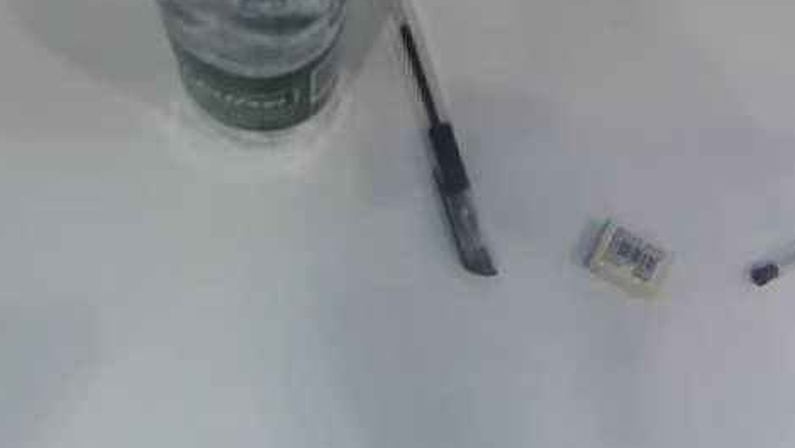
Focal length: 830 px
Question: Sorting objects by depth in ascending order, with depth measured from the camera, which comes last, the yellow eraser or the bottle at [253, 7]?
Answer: The yellow eraser

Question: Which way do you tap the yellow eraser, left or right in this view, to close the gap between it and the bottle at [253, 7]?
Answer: Left

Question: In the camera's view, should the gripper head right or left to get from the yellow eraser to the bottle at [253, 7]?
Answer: Left

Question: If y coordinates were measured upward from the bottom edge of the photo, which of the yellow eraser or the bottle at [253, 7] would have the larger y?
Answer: The bottle

